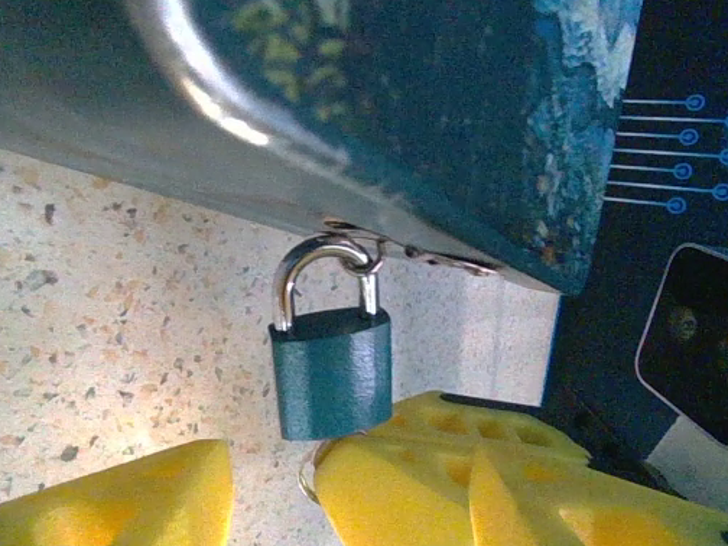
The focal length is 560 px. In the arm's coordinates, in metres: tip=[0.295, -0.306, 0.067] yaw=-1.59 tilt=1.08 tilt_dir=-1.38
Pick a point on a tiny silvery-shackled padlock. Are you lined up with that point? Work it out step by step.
Tiny silvery-shackled padlock: pixel (331, 354)
Spot straight below the gripper: (121, 386)
Error right in the image ~ 0.016 m
Error up in the image ~ 0.011 m
Image right, in the arm's axes = (cos(yaw), sin(yaw)) = (cos(-1.59), sin(-1.59)) = (-0.019, -1.000)
Image up, in the arm's axes = (-sin(yaw), cos(yaw)) = (1.000, -0.019)
Move = error right * image right + error up * image up = 0.016 * (-0.019, -1.000) + 0.011 * (1.000, -0.019) = (0.011, -0.016) m
New position = tip + move = (0.295, -0.306) + (0.011, -0.016) = (0.306, -0.322) m
Length of the move = sqrt(0.011**2 + (-0.016)**2) = 0.019 m
Lined up (within 0.02 m)? 0.019 < 0.02, so yes
